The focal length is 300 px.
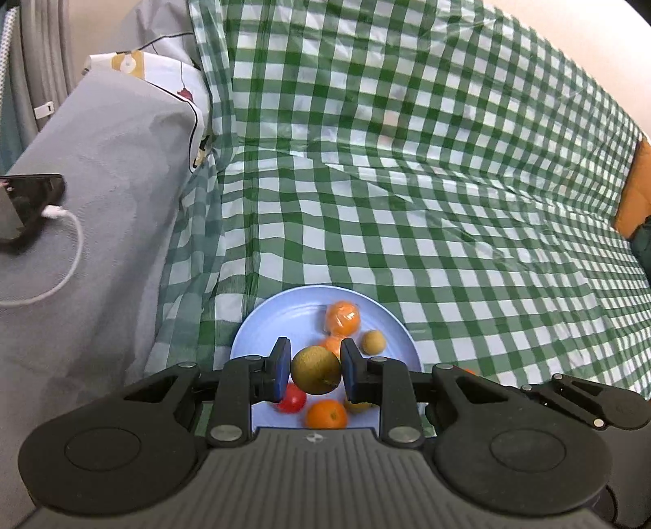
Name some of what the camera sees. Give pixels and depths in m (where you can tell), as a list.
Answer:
- phone [25, 204]
- orange cushion [635, 191]
- grey armrest [102, 204]: 0.212 m
- small orange [326, 414]: 0.246 m
- round yellow-brown fruit [315, 369]: 0.125 m
- red tomato [292, 399]

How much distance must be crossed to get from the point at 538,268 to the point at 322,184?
1.486ft

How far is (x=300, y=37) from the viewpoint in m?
0.422

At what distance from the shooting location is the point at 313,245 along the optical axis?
1.336 feet

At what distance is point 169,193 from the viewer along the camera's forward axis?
34.2cm

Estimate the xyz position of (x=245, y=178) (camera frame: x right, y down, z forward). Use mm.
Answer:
(-118, -150, 466)

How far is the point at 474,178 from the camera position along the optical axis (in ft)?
2.044

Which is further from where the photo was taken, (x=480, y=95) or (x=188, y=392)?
(x=480, y=95)

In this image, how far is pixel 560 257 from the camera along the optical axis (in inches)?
20.49

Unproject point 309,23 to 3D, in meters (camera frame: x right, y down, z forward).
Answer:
(-0.015, -0.445, 0.408)

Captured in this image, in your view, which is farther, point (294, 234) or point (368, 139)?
point (368, 139)

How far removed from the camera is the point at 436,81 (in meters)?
0.498

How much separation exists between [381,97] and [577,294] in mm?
586

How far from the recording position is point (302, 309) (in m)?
0.333

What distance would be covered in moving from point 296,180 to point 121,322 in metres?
0.352

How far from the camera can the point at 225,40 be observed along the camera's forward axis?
1.270 ft

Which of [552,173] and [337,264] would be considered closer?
[337,264]

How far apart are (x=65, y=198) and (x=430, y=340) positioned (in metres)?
0.411
